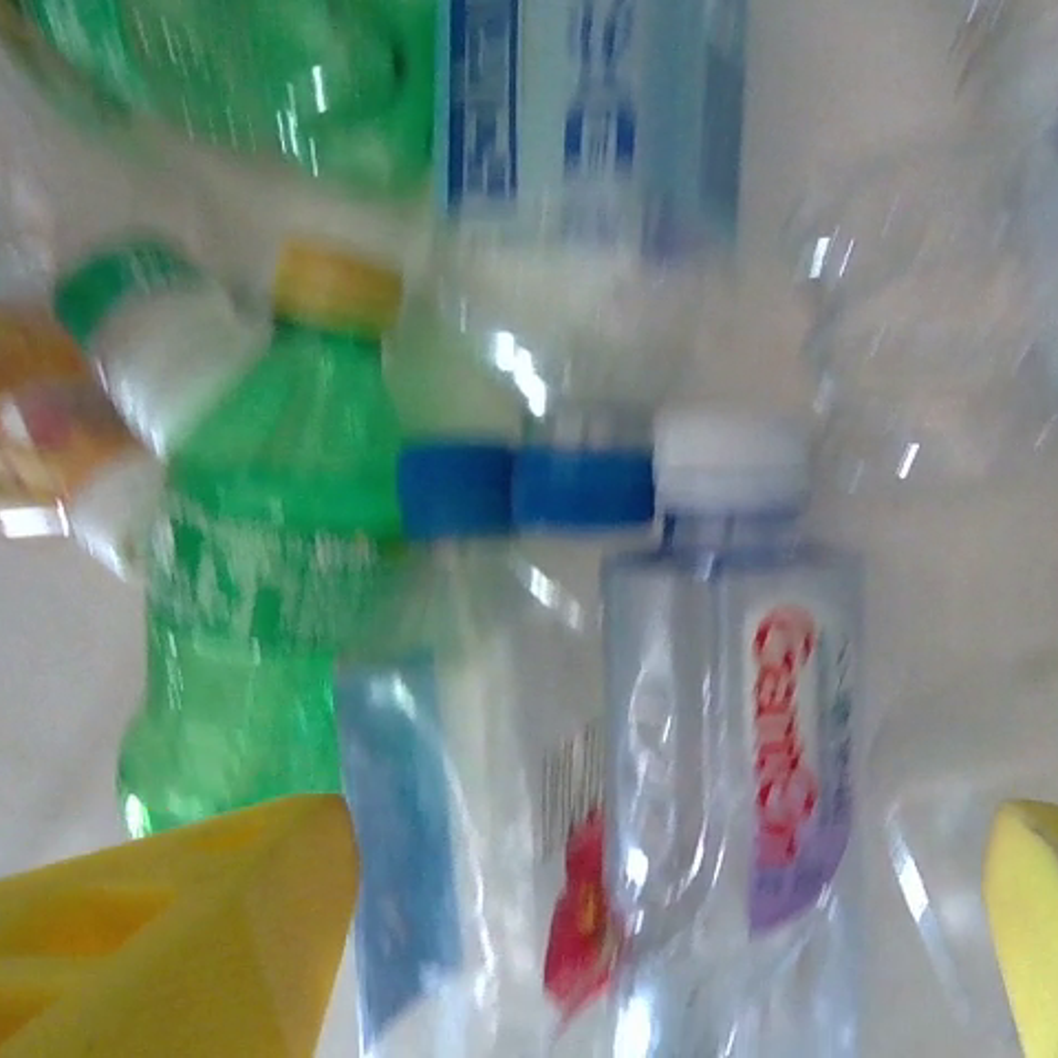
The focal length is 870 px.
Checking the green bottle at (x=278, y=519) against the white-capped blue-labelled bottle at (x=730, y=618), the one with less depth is the white-capped blue-labelled bottle.
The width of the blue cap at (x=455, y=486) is 26 millimetres.
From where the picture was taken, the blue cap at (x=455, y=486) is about 195 millimetres away.
